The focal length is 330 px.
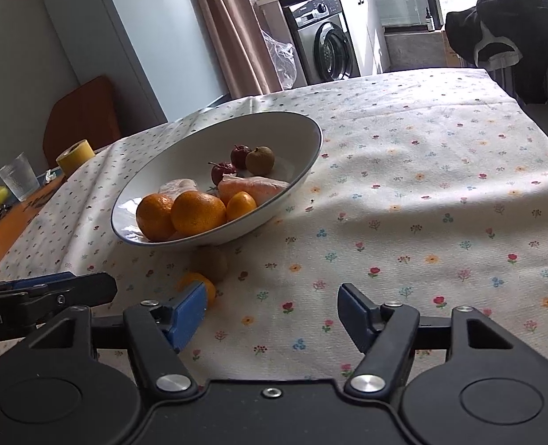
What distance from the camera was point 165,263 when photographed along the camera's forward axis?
26.2 cm

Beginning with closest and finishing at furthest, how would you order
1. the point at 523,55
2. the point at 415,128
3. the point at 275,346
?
1. the point at 275,346
2. the point at 415,128
3. the point at 523,55

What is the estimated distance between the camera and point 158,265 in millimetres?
263

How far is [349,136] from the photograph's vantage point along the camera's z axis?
0.33m

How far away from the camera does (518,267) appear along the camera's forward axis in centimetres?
15.2

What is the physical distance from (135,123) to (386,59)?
214.5 cm

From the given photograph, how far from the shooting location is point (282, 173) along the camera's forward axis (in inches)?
11.65

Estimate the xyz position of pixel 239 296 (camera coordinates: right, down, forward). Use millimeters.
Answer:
(-23, 49, 212)

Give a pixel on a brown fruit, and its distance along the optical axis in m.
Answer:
[260, 160], 0.297 m

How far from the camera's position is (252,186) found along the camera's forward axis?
0.838 feet

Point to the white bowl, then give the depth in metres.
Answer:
[156,181], 0.340 metres

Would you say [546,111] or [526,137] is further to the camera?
[546,111]

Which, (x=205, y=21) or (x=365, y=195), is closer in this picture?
(x=365, y=195)

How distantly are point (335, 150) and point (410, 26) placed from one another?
2679mm

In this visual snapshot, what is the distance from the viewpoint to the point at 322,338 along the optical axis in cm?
17.0

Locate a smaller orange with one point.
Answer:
[240, 204]

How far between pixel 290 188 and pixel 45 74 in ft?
4.77

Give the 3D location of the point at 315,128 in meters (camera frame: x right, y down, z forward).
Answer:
(0.036, -0.082, 0.282)

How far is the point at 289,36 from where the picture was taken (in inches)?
56.63

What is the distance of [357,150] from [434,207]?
0.12m
